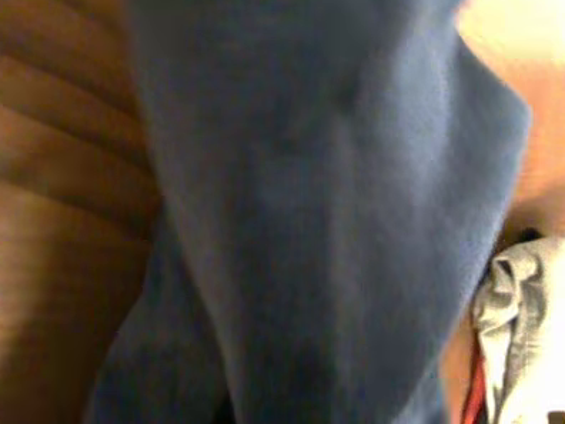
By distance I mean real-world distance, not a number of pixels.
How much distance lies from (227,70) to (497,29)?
23.5cm

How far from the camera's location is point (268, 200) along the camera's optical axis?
12.7 cm

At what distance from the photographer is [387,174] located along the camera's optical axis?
153mm

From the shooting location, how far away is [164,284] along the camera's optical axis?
0.14 meters

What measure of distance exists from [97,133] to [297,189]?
5.8cm

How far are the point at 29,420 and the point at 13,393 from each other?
12 millimetres

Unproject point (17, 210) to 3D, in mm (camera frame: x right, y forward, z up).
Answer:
(-69, 120, 0)

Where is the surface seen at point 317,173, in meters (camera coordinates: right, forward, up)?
(0.010, 0.136, 0.011)

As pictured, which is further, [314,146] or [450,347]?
[450,347]

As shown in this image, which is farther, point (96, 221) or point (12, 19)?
point (96, 221)

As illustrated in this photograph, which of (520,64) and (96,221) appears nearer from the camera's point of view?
(96,221)

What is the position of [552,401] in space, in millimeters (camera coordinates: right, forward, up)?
(254, 428, -178)

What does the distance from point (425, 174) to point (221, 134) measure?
76 millimetres

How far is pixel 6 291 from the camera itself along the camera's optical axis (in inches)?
4.82

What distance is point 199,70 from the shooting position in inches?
5.33

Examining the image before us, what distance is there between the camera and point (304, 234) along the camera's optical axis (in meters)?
0.13

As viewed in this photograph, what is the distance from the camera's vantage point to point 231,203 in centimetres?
12.5

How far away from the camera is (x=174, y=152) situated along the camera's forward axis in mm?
137

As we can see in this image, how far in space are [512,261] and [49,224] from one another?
1.245ft

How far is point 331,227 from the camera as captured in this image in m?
0.14

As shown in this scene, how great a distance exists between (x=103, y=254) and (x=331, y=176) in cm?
7.3

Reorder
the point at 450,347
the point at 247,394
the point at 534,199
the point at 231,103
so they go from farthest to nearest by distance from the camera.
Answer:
the point at 534,199 → the point at 450,347 → the point at 231,103 → the point at 247,394

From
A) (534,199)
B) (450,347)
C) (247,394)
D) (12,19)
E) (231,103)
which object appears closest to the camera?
(247,394)
